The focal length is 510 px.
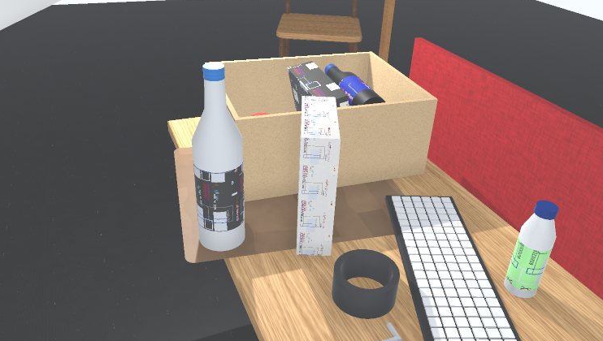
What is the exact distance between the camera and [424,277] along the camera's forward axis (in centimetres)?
77.9

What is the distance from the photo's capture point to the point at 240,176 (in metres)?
0.795

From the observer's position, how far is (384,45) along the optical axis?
2461 mm

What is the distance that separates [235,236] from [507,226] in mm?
493

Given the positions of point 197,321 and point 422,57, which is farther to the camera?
point 197,321

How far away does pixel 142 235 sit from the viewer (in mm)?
1896

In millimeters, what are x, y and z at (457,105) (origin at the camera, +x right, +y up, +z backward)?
(400, 167, -1303)

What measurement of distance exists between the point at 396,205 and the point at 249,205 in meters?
0.271

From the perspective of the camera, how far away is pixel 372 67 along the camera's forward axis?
4.009 ft

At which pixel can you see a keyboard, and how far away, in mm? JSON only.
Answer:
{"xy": [452, 286], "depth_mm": 765}

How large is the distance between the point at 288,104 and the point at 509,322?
71.1 cm

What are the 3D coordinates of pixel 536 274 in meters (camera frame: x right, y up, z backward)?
(0.347, -0.154, -0.749)

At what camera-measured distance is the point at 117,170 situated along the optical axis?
7.480 ft

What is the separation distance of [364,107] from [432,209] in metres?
0.226

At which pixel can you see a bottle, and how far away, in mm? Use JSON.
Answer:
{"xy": [219, 167], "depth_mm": 762}

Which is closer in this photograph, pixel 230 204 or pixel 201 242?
pixel 230 204

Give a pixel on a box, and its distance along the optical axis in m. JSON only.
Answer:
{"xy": [317, 174], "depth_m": 0.761}

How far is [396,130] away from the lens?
999 mm

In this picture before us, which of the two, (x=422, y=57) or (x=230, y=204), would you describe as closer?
(x=230, y=204)

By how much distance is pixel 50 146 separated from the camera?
243.9 centimetres
